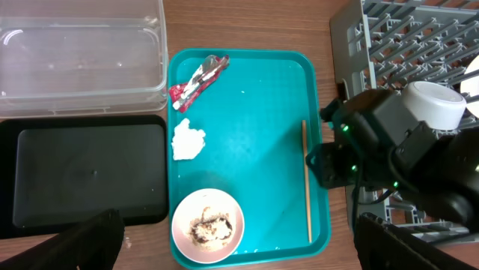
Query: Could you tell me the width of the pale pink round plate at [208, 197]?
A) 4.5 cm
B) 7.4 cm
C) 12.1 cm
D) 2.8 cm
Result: C
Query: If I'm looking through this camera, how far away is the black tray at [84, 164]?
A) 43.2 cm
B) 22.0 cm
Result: A
